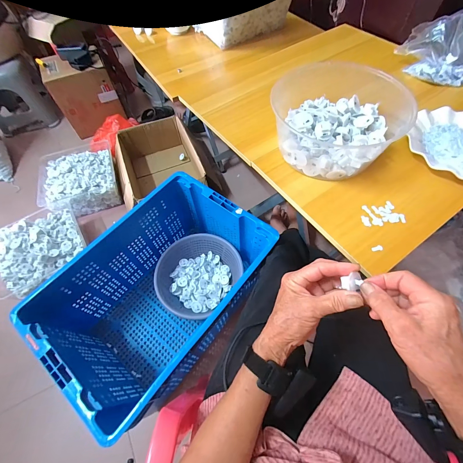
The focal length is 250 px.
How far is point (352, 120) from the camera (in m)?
0.399
